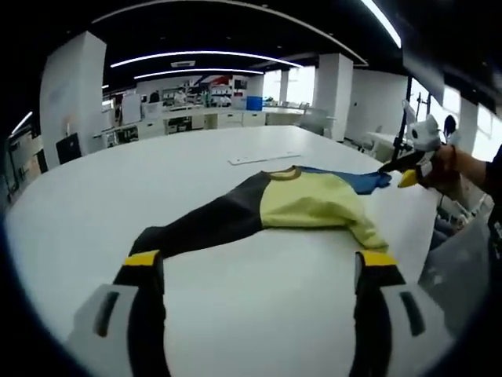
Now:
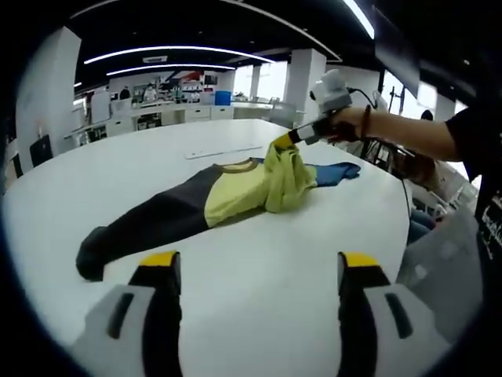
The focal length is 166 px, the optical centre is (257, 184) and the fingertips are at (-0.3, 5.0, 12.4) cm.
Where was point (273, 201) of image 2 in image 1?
[319, 208]
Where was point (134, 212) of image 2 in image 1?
[194, 214]
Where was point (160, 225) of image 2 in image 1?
[219, 226]
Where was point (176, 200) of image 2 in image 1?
[234, 204]
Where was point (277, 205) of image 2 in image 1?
[322, 211]
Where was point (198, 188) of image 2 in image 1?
[250, 193]
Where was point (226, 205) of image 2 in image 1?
[278, 210]
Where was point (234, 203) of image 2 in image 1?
[285, 208]
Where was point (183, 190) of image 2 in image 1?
[237, 195]
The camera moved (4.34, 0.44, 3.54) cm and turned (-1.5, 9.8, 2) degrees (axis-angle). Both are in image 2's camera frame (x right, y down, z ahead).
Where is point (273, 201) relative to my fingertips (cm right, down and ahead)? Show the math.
Match in image 1: (319, 208)
Lens distortion: too large to triangulate
Estimated depth ≈ 29.8 cm
Right of the camera = (x − centre x) × depth ÷ focal length = (273 − 257) × 29.8 ÷ 166 = 2.9 cm
Down from the camera = (y − centre y) × depth ÷ focal length = (201 − 184) × 29.8 ÷ 166 = 3.1 cm
From the fingertips = (right, down, depth) − fingertips = (2.9, 3.1, 29.8) − (-0.3, 5.0, 12.4) = (3.2, -1.9, 17.4) cm
If I closed now, would that point be between the fingertips? no
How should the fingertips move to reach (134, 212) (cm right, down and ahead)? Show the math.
Match in image 1: (194, 214)
Lens distortion: too large to triangulate
Estimated depth ≈ 19.5 cm
Right of the camera ≈ -18.4 cm
Down from the camera ≈ 4.2 cm
From the fingertips = (right, down, depth) − fingertips = (-18.4, 4.2, 19.5) − (-0.3, 5.0, 12.4) = (-18.1, -0.8, 7.1) cm
If I closed now, would that point be between the fingertips? no
